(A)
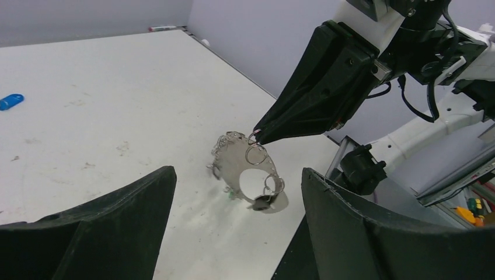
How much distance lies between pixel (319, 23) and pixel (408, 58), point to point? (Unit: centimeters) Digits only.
54.6
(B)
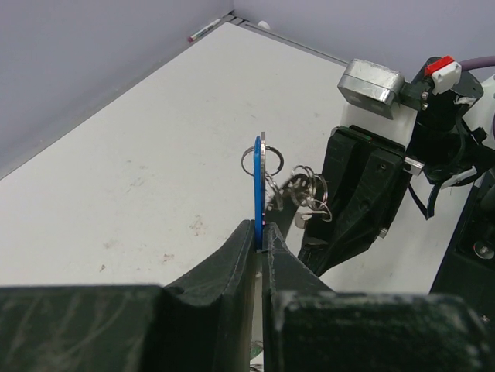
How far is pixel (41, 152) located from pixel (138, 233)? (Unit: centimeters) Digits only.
28.6
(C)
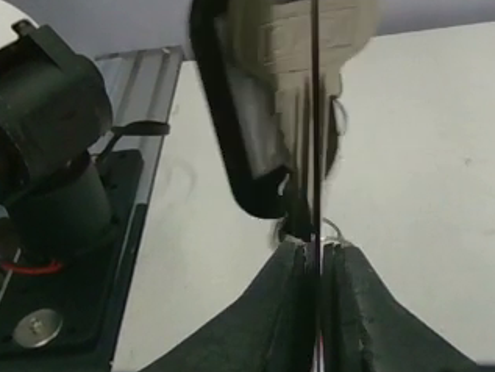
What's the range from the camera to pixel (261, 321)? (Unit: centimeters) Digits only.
9.8
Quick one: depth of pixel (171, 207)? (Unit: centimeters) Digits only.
51.9
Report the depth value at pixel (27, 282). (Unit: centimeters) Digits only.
47.1
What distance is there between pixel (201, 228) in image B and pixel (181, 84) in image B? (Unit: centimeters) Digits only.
37.5
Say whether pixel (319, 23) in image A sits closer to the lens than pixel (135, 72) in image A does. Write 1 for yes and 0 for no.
0
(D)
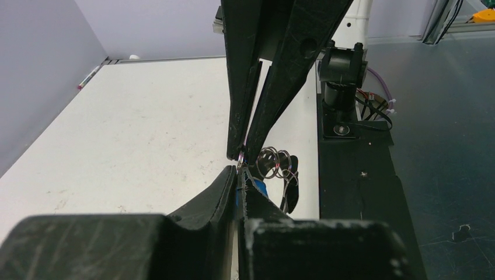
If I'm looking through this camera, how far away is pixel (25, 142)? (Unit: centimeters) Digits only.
65.7
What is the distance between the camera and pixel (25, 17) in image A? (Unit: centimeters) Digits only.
55.6
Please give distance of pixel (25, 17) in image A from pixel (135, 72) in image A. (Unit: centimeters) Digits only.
24.7
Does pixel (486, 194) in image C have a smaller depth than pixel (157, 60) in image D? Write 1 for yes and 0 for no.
1
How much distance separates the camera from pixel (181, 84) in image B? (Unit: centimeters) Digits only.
76.4
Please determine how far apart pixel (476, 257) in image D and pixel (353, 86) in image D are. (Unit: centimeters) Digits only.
31.0
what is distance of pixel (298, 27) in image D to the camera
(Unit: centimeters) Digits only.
11.3
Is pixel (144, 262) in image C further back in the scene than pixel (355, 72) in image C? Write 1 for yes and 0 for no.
0
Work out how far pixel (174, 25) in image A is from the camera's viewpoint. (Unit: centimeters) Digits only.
94.9
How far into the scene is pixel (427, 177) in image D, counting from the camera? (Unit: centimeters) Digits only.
41.8
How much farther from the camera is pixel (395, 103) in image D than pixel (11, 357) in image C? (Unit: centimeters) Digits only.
11.5
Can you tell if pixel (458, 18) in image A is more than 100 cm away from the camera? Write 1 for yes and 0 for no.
0
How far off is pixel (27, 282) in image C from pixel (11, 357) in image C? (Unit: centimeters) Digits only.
6.0
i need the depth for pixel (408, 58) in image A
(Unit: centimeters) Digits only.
27.8
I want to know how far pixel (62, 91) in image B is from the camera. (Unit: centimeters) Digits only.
69.0
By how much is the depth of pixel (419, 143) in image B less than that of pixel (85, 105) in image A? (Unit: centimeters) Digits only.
20.3
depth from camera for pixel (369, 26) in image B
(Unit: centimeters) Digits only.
74.8
